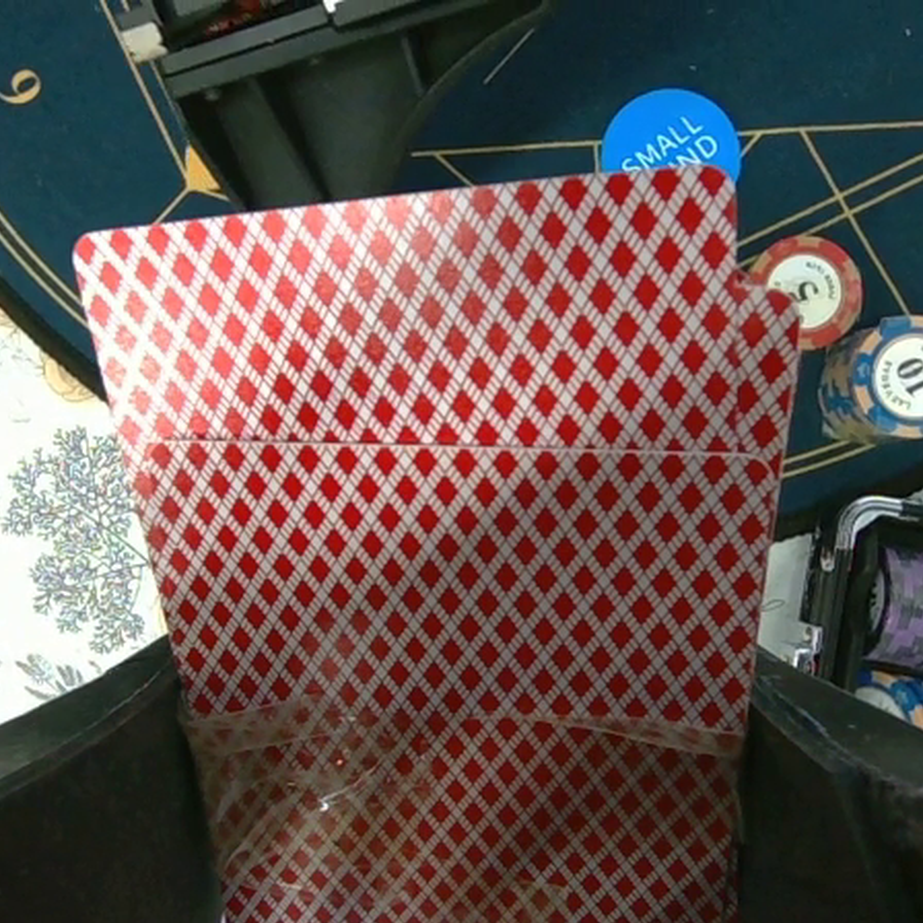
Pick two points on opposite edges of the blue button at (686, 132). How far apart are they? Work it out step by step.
Physical size ≈ 4.6 cm
Endpoints: (608, 126), (735, 137)
Size in pixels = √((735 − 608)² + (137 − 126)²) = 127 px
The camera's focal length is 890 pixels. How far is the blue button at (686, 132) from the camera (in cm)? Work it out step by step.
Depth = focal length × physical size / size in pixels = 890 × 4.6 / 127 = 32.2 cm
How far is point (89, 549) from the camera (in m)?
0.338
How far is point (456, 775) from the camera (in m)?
0.101
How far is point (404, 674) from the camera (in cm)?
9.7
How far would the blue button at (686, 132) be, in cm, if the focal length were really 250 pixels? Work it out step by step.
Depth = focal length × physical size / size in pixels = 250 × 4.6 / 127 = 9.1 cm
